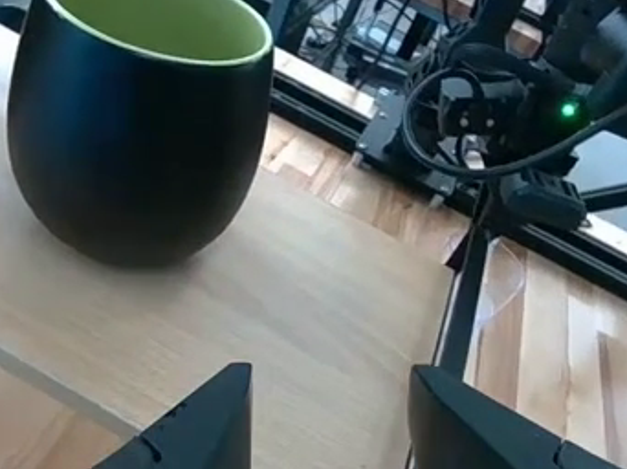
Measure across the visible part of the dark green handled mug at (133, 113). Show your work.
Actual size ≈ 9.5 cm
Edges: (11, 85), (261, 144)
Size in the image = √((261 - 11)² + (144 - 85)²) = 257 px
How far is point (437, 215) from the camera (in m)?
0.703
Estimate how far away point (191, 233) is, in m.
0.250
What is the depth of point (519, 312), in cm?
61.9
